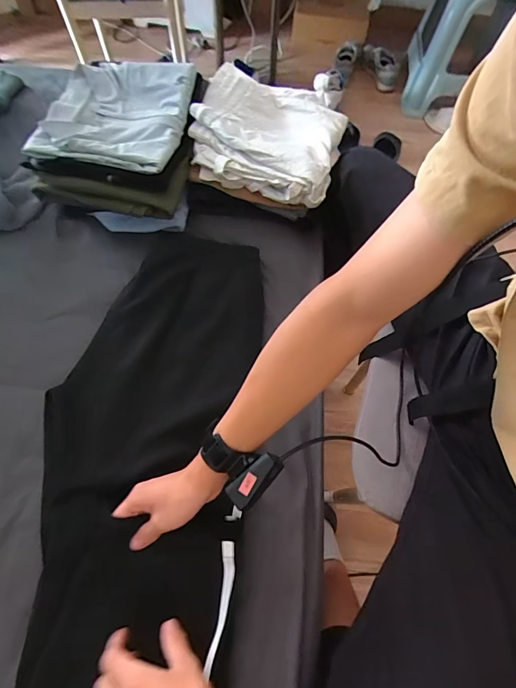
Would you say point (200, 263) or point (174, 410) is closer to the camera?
point (174, 410)

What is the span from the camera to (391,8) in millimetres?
1491

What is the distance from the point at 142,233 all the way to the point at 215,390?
36.2cm

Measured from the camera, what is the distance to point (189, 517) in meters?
0.444

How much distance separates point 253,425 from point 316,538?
0.739 feet

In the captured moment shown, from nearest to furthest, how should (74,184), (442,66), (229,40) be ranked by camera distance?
(74,184)
(442,66)
(229,40)

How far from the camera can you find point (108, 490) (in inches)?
20.34

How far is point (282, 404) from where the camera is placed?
1.353 feet

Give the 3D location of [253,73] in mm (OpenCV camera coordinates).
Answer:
(-20, -1115, 1526)

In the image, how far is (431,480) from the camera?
51.3cm

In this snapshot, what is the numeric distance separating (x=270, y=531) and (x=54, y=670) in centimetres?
29.2

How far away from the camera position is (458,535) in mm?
476

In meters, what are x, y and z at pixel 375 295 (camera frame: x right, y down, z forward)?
(0.104, -0.043, 0.330)

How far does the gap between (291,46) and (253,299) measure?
157.3cm

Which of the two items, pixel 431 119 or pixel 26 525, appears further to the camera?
pixel 431 119

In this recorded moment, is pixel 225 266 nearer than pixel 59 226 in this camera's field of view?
Yes

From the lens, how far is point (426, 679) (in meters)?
0.398

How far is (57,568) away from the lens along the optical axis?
1.536 ft

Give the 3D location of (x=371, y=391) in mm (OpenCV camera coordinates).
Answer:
(189, 79, 618)

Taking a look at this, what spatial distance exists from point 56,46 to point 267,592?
2542 mm

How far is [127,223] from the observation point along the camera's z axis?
72.2cm

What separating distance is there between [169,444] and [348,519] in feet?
1.956

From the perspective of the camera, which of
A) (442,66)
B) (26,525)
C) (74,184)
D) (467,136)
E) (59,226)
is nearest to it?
(467,136)
